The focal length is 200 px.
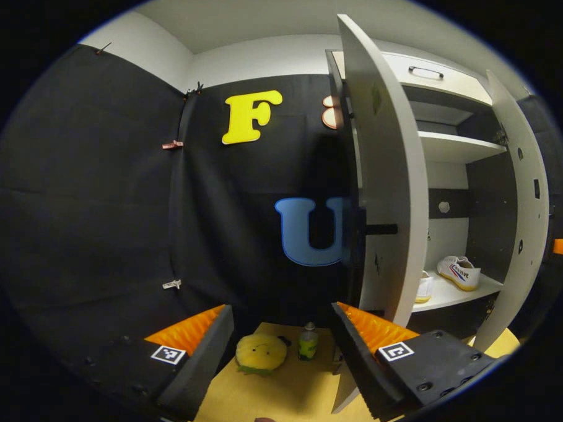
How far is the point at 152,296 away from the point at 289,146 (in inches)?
36.04

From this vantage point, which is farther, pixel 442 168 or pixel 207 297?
pixel 207 297

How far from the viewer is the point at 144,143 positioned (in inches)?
24.73

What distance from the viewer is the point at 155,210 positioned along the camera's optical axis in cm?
70.7

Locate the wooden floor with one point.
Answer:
(283, 391)

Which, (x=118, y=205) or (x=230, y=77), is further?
(x=230, y=77)

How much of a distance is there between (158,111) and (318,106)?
72.6cm

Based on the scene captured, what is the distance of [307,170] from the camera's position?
773 millimetres

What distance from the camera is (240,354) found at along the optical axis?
0.48m

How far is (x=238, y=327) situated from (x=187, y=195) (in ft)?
2.56

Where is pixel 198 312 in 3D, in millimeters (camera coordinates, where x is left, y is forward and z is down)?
(413, 808, 575)

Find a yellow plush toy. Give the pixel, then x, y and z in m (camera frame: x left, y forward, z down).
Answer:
(261,353), at (0.063, 0.484, 0.523)

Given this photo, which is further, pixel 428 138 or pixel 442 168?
pixel 442 168

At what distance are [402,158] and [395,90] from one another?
0.07 meters

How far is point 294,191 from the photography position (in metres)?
0.78

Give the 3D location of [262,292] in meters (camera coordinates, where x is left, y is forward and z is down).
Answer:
(0.084, 0.815, 0.414)

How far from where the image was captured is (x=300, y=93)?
2.525 ft

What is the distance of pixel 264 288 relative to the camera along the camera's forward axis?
813mm

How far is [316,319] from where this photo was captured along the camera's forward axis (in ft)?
2.54

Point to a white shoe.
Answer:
(459, 272)

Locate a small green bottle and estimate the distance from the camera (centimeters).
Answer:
(306, 342), 50.8 centimeters
